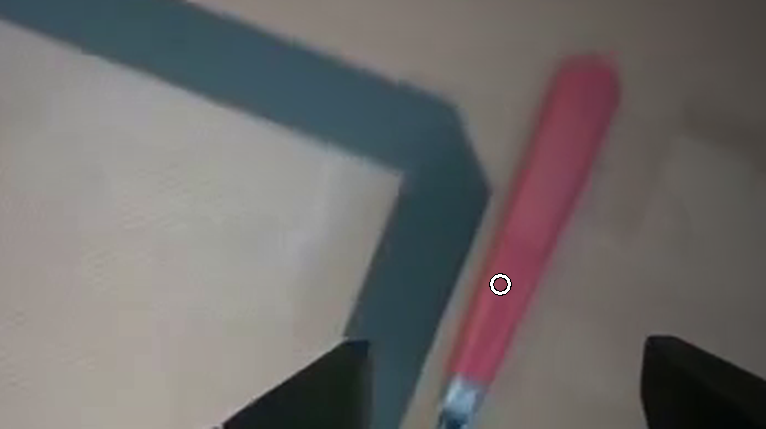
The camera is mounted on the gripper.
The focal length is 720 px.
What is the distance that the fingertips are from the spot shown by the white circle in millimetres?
95 millimetres

